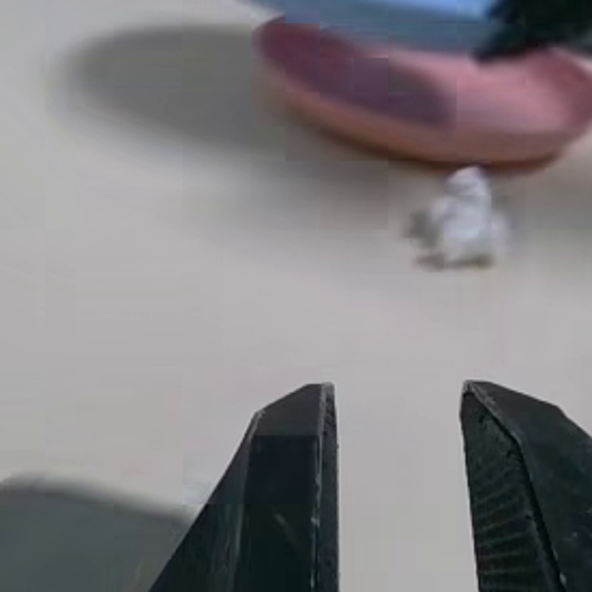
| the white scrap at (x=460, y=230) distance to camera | 33.8 centimeters |
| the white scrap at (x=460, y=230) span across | 3.1 centimeters |
